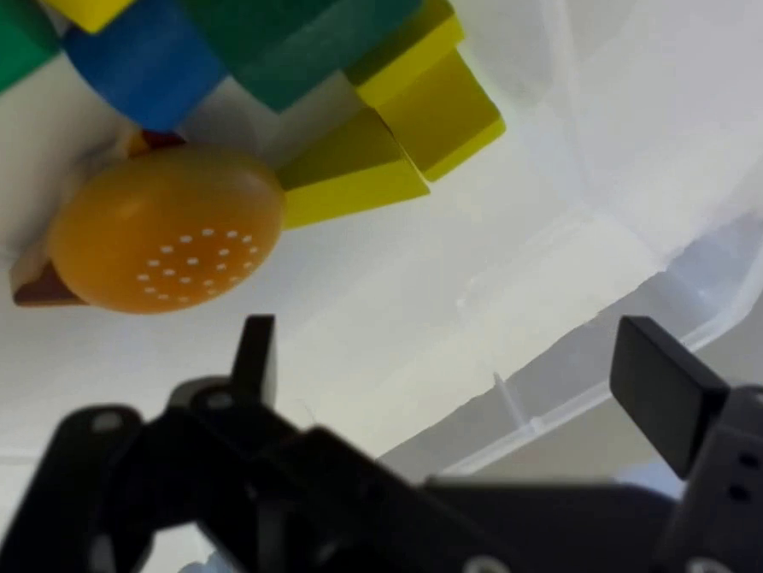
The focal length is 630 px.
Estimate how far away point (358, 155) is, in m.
0.201
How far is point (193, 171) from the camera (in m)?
0.171
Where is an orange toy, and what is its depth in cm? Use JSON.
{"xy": [167, 229], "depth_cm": 17.2}
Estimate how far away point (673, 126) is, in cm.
31.8
